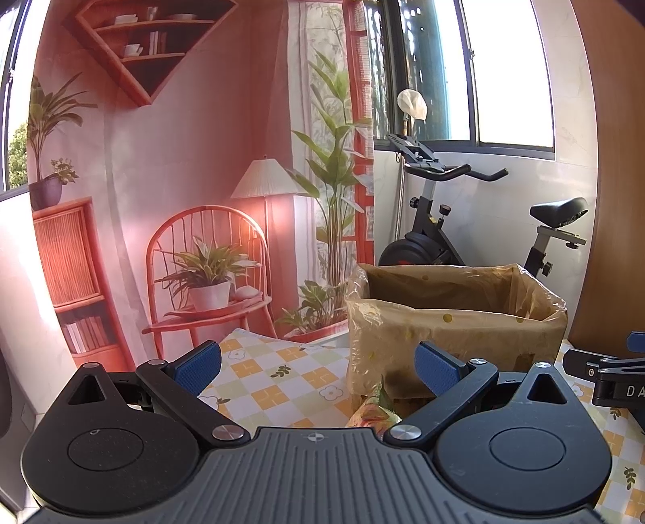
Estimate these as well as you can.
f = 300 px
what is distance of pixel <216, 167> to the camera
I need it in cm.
82.8 centimetres
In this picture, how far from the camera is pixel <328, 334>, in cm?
125.2 centimetres
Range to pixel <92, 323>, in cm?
71.2 centimetres
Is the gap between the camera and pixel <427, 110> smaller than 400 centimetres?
yes
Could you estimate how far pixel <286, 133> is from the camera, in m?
0.921 metres
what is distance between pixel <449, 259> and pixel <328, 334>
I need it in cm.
62.7 centimetres
